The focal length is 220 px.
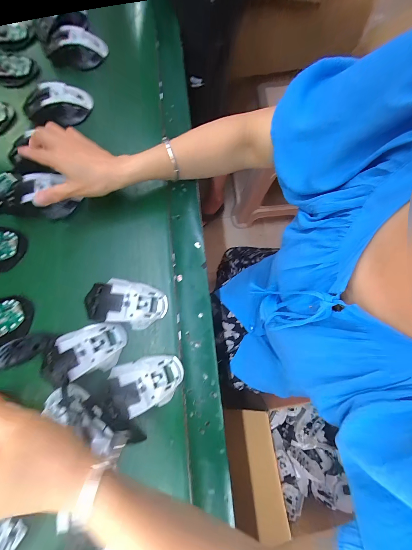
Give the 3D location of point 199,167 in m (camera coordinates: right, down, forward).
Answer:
(-0.010, -0.174, 0.362)

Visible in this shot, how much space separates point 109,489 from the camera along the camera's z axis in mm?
172

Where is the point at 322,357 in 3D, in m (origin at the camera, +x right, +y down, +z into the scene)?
(0.122, 0.086, 0.235)

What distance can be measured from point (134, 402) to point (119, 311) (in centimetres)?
11.8

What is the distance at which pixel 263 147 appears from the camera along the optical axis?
1.131 feet

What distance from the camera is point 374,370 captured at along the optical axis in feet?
0.602

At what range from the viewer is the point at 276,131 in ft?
0.897

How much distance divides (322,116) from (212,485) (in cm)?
45.9

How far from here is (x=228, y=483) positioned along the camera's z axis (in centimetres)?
30.1

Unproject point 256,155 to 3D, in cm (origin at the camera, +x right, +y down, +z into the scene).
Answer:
(8.0, -18.9, 35.4)

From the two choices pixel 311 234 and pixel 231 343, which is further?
pixel 231 343

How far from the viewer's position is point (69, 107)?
1.287ft

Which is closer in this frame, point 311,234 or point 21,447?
point 21,447

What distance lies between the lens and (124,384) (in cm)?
29.0

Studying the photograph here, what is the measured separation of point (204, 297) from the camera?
1.159ft

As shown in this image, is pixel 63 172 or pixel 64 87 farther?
pixel 64 87

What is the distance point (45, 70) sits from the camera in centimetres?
43.0

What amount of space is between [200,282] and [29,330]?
26.1 centimetres

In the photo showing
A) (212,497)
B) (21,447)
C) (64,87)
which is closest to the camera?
(21,447)

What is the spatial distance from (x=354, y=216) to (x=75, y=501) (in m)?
0.318

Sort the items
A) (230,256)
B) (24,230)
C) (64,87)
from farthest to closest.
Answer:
(230,256)
(64,87)
(24,230)

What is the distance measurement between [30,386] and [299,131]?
1.602 feet

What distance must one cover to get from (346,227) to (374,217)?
0.081 ft
